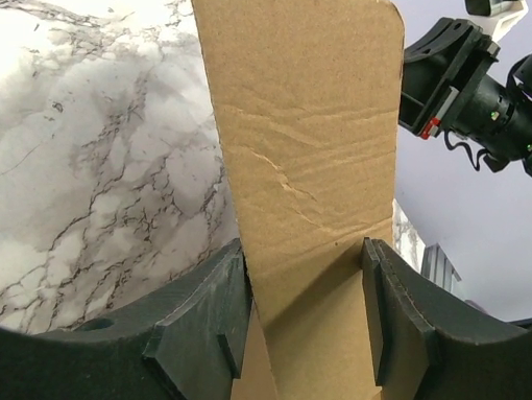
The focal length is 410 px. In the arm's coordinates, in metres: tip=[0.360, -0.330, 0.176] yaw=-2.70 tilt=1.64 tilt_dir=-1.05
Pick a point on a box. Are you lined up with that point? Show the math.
Box: at (304, 60)
Spot straight below the gripper: (308, 248)
Gap right in the picture ≈ -0.050 m
Gap up in the picture ≈ 0.015 m
Picture right, in the arm's axes = (cos(yaw), sin(yaw)) = (cos(-2.70), sin(-2.70)) = (-0.904, -0.427)
Picture up, in the arm's axes = (-sin(yaw), cos(yaw)) = (0.427, -0.904)
Move = gap right · picture right + gap up · picture up = -0.050 · (-0.904, -0.427) + 0.015 · (0.427, -0.904) = (0.052, 0.008) m
Goal = tip + move = (0.360, -0.330) + (0.052, 0.008) = (0.412, -0.322) m
Length of the move = √(0.052² + 0.008²) = 0.053 m
Lined up (within 0.02 m)? 0.053 ≥ 0.02, so no
